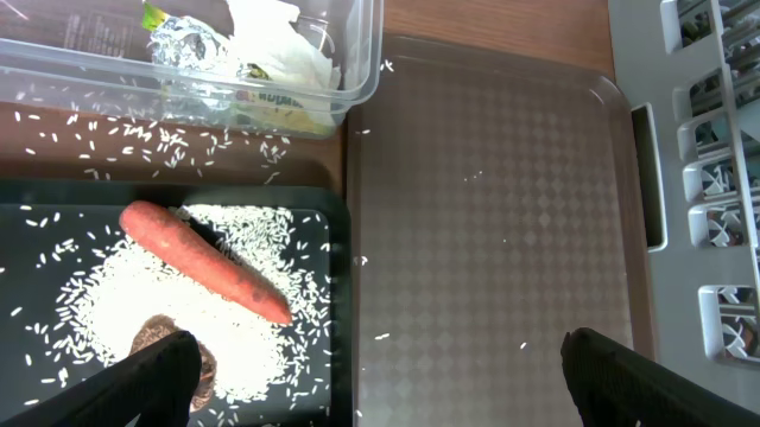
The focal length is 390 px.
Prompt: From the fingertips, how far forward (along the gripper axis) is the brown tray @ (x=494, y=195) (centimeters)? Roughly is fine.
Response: 26 centimeters

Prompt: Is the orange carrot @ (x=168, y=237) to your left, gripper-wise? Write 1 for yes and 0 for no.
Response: 1

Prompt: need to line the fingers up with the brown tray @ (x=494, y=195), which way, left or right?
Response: right

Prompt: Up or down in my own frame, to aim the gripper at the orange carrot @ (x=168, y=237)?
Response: down

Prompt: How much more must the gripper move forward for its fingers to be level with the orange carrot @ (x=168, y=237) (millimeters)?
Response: 150 millimeters

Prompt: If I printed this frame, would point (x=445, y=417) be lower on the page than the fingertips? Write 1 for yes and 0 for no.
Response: 1

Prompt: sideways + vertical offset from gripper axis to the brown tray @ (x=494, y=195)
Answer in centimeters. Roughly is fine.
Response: 10 centimeters right, 7 centimeters down

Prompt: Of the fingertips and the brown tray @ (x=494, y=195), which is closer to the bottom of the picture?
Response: the fingertips

